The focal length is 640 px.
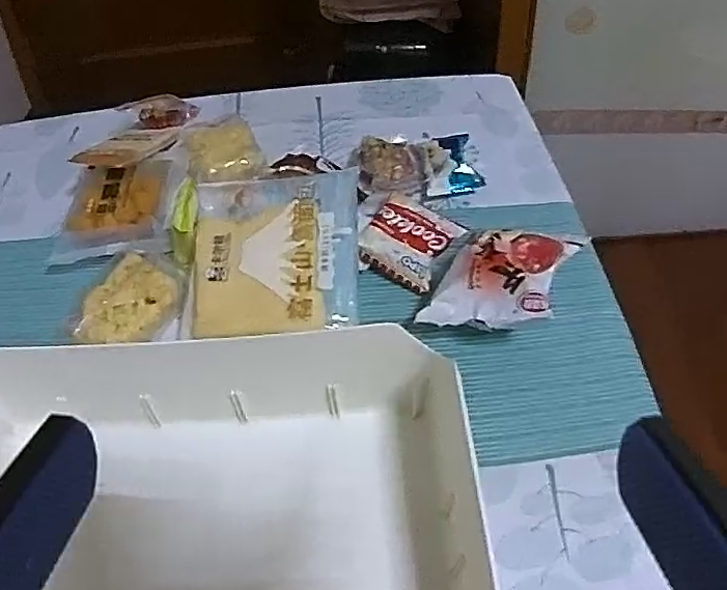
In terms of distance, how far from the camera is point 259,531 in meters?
0.358

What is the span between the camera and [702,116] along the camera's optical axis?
1.111m

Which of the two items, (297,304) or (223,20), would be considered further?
(223,20)

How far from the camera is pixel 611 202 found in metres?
1.289

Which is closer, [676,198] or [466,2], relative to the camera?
[466,2]

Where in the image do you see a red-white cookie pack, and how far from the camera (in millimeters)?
(409, 241), 470 millimeters

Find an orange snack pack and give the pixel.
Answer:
(114, 204)

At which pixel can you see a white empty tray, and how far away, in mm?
(187, 361), 355 mm

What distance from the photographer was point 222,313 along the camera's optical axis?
43.2 cm

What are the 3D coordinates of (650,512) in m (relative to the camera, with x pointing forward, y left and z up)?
(0.097, -0.049, -0.038)

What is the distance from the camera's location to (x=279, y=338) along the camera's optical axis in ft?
1.133

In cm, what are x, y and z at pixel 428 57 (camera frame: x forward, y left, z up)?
(123.6, -13.6, 48.6)

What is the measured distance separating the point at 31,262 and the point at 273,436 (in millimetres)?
279

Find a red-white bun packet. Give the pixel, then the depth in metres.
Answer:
[501, 281], 0.413 metres

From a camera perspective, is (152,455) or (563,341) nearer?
(152,455)

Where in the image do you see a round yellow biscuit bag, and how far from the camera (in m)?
(127, 297), 0.438 m

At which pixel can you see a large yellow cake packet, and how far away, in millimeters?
(268, 260), 445 millimeters

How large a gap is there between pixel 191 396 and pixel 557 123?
0.957m

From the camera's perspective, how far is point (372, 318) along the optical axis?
17.98 inches

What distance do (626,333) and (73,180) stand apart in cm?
51.4

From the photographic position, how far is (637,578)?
0.326 meters

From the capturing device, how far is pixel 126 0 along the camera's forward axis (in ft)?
4.872

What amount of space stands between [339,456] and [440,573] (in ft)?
0.320
